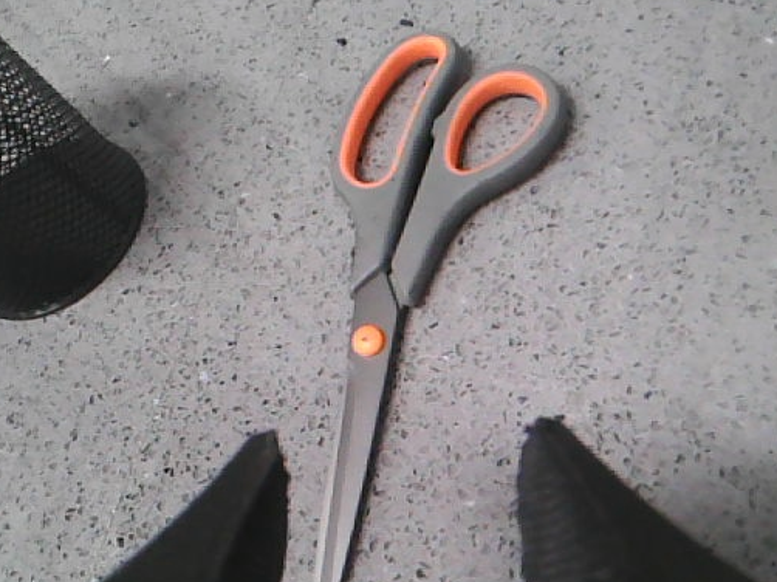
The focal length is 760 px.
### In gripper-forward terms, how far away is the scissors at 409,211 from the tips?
about 14.6 centimetres

